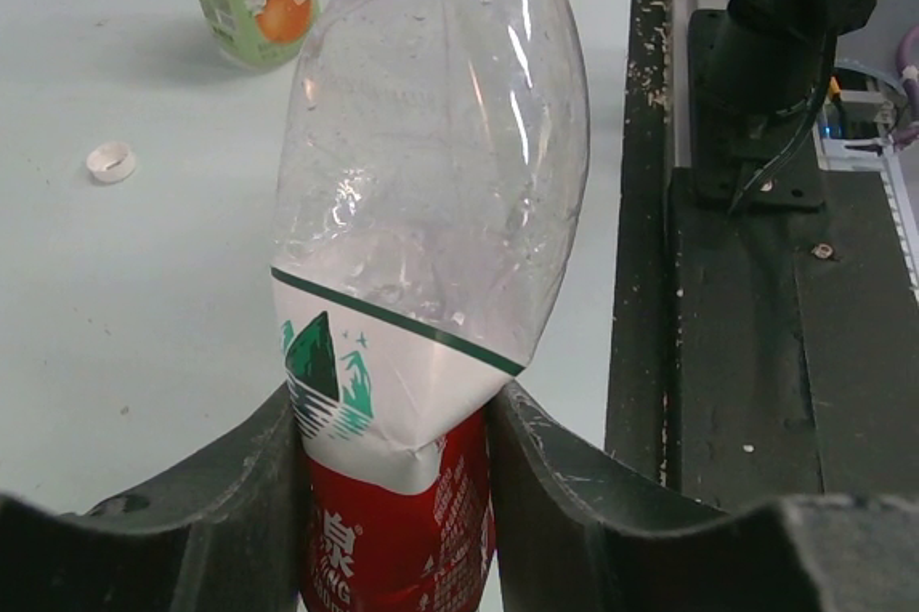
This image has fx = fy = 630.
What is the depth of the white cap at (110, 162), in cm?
43.4
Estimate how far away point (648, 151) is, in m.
0.41
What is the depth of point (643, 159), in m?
0.41
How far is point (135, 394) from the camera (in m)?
0.34
